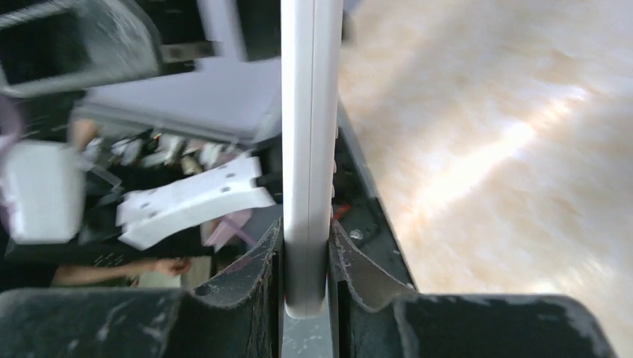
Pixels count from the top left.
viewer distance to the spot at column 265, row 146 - 0.42 m.
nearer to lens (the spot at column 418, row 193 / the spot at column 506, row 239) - The spot at column 506, row 239.
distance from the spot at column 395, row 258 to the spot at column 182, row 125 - 0.55 m.
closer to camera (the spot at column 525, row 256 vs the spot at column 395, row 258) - The spot at column 525, row 256.
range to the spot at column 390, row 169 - 0.44 m.
